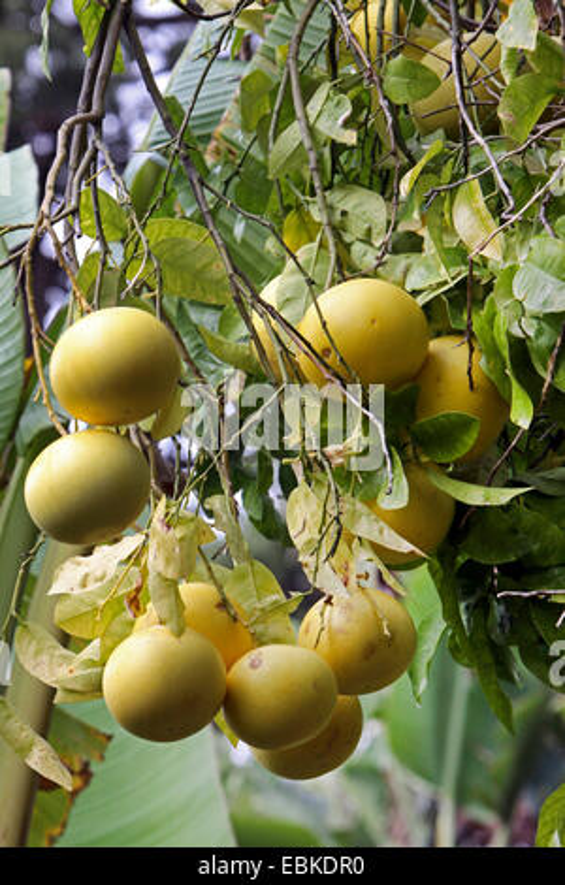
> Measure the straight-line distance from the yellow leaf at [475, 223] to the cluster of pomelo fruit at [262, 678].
Roughly 0.53 meters in a straight line.
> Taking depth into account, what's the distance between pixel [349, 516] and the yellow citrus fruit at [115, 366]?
Somewhere around 0.28 meters.
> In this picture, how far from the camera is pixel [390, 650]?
1.67 meters or so.
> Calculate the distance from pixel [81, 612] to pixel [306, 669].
I'd say 0.27 meters.
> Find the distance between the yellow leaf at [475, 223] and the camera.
That's 1.79 meters.
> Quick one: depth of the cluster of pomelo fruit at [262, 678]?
Roughly 1.59 meters from the viewpoint.
